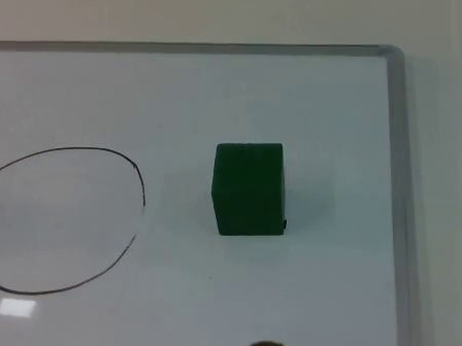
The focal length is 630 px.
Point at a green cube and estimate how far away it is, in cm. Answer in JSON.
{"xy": [251, 186], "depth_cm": 43.1}
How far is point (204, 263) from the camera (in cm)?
45.6
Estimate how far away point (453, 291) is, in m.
0.437
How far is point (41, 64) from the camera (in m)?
0.609
